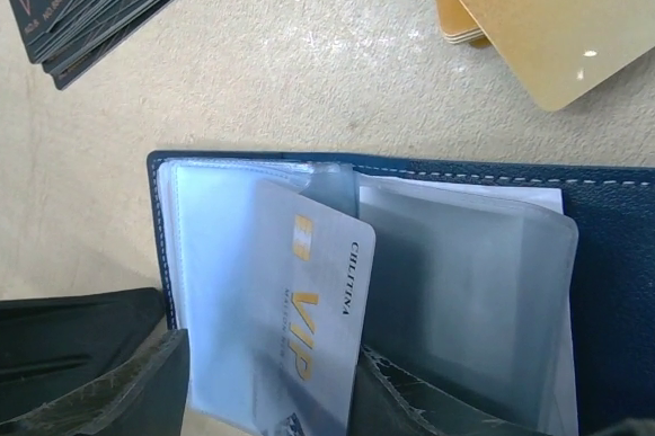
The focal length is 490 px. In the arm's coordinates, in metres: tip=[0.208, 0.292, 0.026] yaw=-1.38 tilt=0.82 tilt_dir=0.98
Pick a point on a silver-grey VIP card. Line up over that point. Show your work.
Silver-grey VIP card: pixel (308, 321)
Where the gripper would land: (265, 341)
Gap right in the picture ≈ 0.020 m
Gap up in the picture ≈ 0.014 m
Picture right, in the arm's axes = (cos(yaw), sin(yaw)) = (cos(-1.38), sin(-1.38)) = (0.190, -0.982)
Picture up, in the arm's axes = (-sin(yaw), cos(yaw)) = (0.982, 0.190)
Move = gap right · picture right + gap up · picture up = 0.020 · (0.190, -0.982) + 0.014 · (0.982, 0.190) = (0.018, -0.017) m
New position = tip + move = (0.208, 0.292) + (0.018, -0.017) = (0.226, 0.275) m
Length of the move = √(0.018² + (-0.017)²) = 0.025 m
Lined up before moving (within 0.02 m)? 0.025 ≥ 0.02, so no
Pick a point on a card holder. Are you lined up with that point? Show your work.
Card holder: pixel (646, 275)
Where the gripper would land: (265, 341)
Gap right in the picture ≈ 0.088 m
Gap up in the picture ≈ 0.035 m
Picture right, in the arm's axes = (cos(yaw), sin(yaw)) = (cos(-1.38), sin(-1.38)) = (0.190, -0.982)
Picture up, in the arm's axes = (-sin(yaw), cos(yaw)) = (0.982, 0.190)
Move = gap right · picture right + gap up · picture up = 0.088 · (0.190, -0.982) + 0.035 · (0.982, 0.190) = (0.051, -0.080) m
New position = tip + move = (0.208, 0.292) + (0.051, -0.080) = (0.259, 0.212) m
Length of the move = √(0.051² + (-0.080)²) = 0.095 m
Lined up (within 0.02 m)? 0.095 ≥ 0.02, so no
